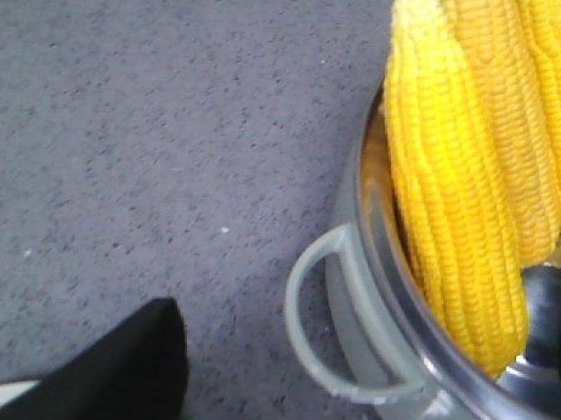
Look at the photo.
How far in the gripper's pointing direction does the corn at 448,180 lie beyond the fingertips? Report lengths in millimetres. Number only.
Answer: 127
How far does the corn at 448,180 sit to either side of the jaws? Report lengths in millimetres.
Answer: 33 to the right
